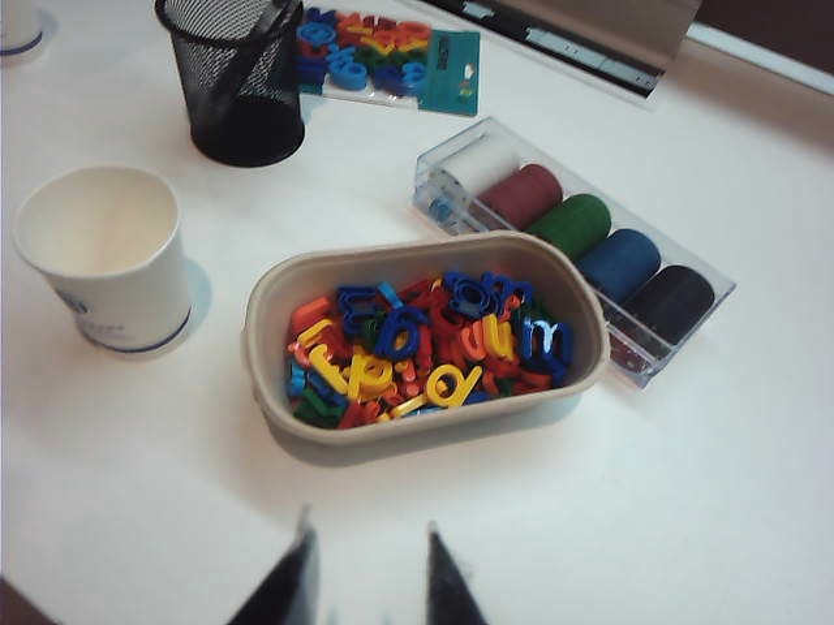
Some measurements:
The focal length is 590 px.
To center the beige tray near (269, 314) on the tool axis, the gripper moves 3.1 inches to the left and 3.4 inches down.
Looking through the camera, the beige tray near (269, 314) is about 12.5 inches away.
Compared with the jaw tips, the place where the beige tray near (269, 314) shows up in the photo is higher.
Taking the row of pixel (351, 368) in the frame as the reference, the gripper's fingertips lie below it.
